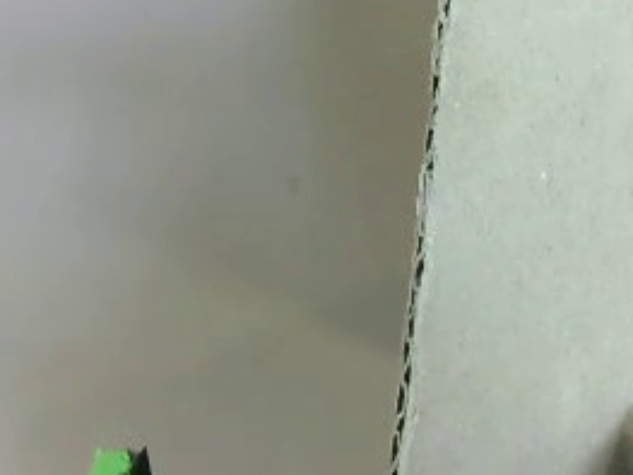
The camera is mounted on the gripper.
lens-to-surface at column 3, row 131 distance: 0.253 meters
which nearer the surface at column 135, row 473 vs the surface at column 367, row 247: the surface at column 135, row 473
the surface at column 400, row 189 depth value: 0.272 meters
